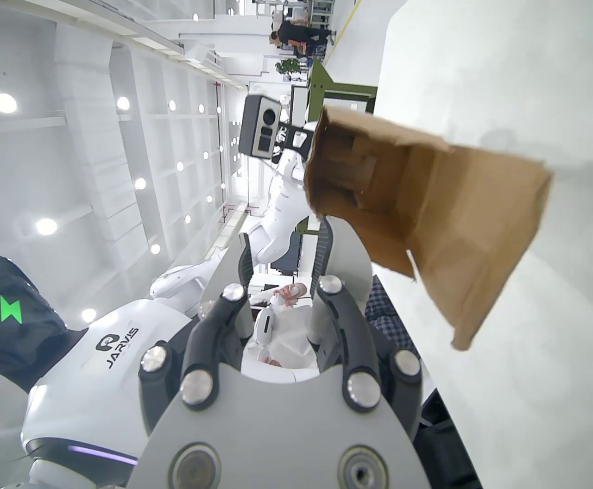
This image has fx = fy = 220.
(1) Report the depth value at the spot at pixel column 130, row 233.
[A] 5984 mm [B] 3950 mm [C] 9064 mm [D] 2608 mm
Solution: [B] 3950 mm
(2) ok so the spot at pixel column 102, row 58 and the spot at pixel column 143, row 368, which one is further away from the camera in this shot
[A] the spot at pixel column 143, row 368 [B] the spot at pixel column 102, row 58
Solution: [B] the spot at pixel column 102, row 58
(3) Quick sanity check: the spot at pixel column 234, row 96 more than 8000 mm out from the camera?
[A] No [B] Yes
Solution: [A] No
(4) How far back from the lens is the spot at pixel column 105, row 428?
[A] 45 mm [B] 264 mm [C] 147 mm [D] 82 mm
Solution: [B] 264 mm
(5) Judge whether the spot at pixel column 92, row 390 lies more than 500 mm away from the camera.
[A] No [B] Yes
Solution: [A] No
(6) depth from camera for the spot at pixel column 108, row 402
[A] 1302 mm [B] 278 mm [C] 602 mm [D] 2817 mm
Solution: [B] 278 mm
